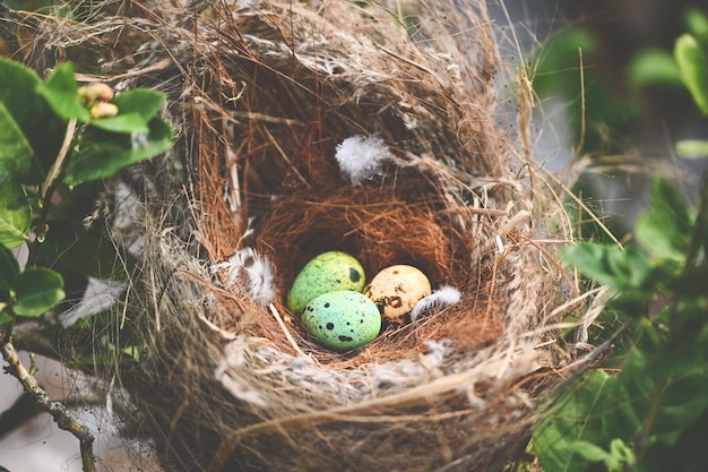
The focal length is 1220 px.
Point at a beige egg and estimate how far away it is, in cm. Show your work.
Position in the image: (397, 291)
Edges: (377, 305), (424, 274)
Apparent size = √((424 − 377)² + (305 − 274)²) = 56 px
Physical size ≈ 2.2 cm
Depth = focal length × physical size ÷ apparent size = 1220 × 2.2 ÷ 56 = 47.9 cm
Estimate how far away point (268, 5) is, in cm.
44.3
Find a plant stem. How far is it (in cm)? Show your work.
Position in the image: (50, 192)
Edges: (28, 266), (72, 119)
Apparent size = √((72 − 28)² + (266 − 119)²) = 153 px
Physical size ≈ 4.6 cm
Depth = focal length × physical size ÷ apparent size = 1220 × 4.6 ÷ 153 = 36.7 cm
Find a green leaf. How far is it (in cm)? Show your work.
Position in the image: (115, 152)
Edges: (67, 169), (172, 131)
Apparent size = √((172 − 67)² + (169 − 131)²) = 112 px
Physical size ≈ 3.3 cm
Depth = focal length × physical size ÷ apparent size = 1220 × 3.3 ÷ 112 = 35.9 cm
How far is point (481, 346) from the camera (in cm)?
40.9
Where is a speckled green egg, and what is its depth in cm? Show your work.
Position in the image: (342, 319)
Edges: (301, 317), (380, 323)
Apparent size = √((380 − 301)² + (323 − 317)²) = 79 px
Physical size ≈ 3.0 cm
Depth = focal length × physical size ÷ apparent size = 1220 × 3.0 ÷ 79 = 46.3 cm
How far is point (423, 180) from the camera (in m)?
0.473
